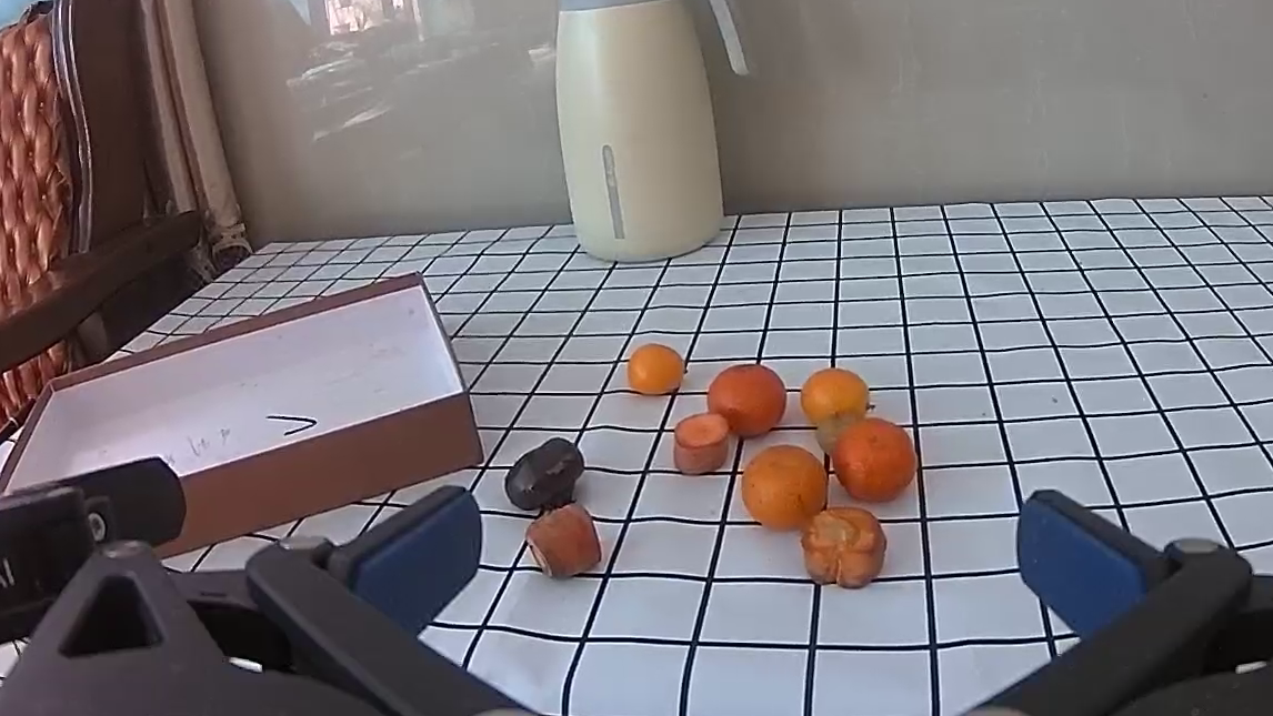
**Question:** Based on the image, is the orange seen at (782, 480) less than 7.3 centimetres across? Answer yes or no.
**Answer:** Yes.

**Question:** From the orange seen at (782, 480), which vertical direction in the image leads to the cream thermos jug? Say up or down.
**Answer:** Up.

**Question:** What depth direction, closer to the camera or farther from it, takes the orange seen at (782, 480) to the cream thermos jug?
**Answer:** Farther.

